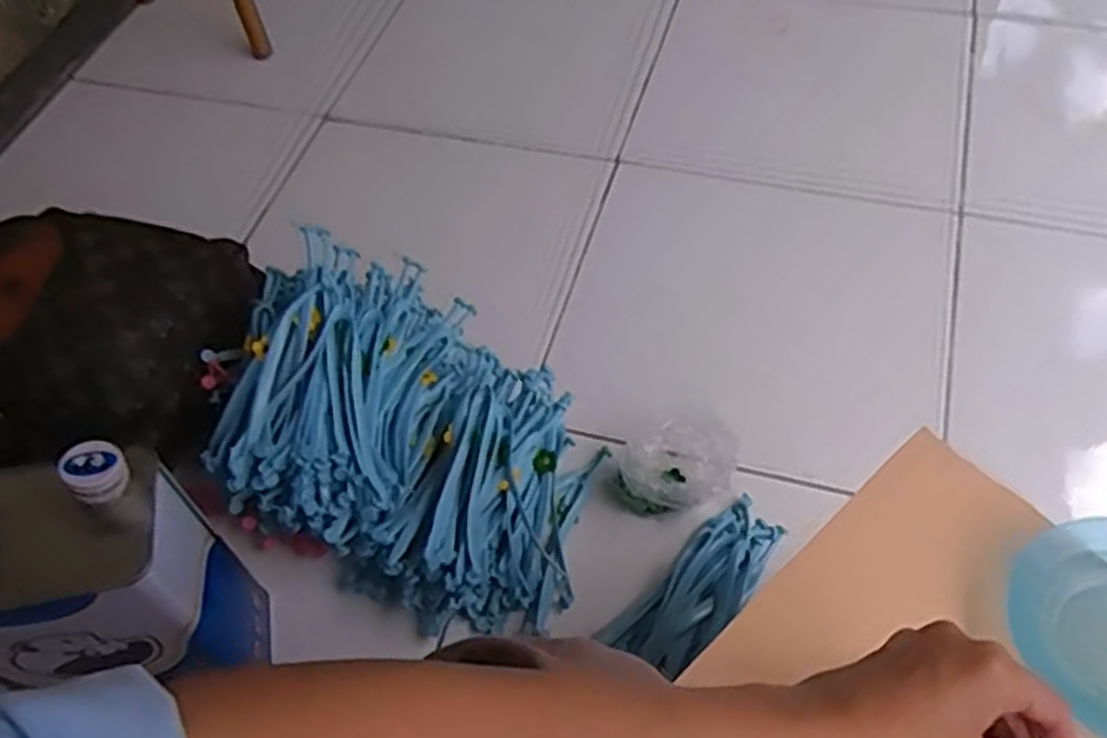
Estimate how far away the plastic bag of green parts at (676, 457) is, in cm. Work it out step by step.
Edge pixels: (613, 460), (736, 460)
True size ~ 11.3 cm
Apparent size = 736 - 613 = 123 px
Focal length ~ 870 px
Depth = focal length * true size / apparent size = 870 * 11.3 / 123 = 79.9 cm
